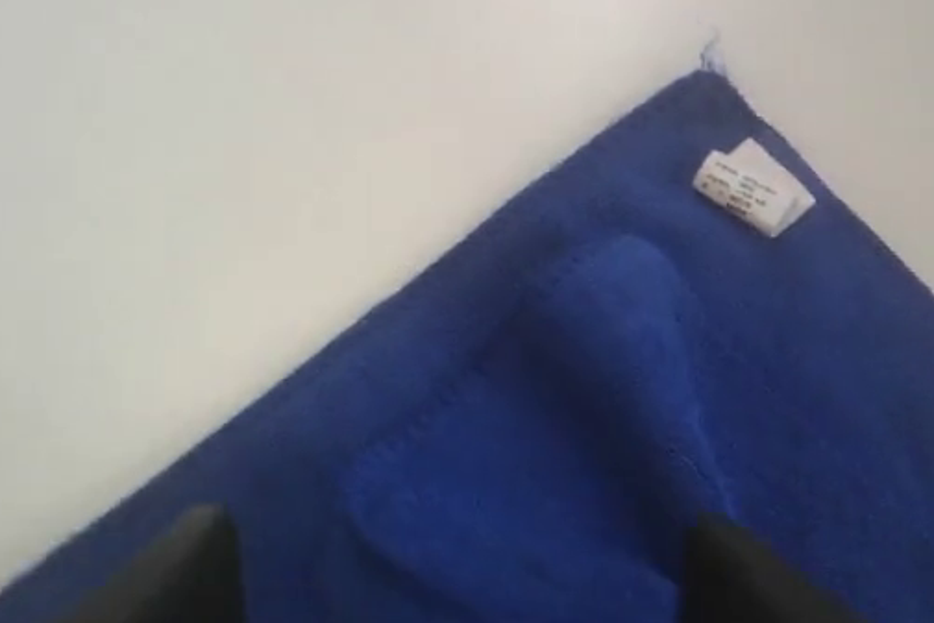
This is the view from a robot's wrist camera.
Getting the blue towel at (x=467, y=494) to the white tag at (x=759, y=198) means moving it which way on screen, right or left?

Right.

In the image, should the white tag at (x=759, y=198) move up or down to reach the blue towel at (x=467, y=494)?

Down.

Is a finger opening of 3 cm wide enough for the white tag at (x=759, y=198)? Answer yes or no.

Yes.

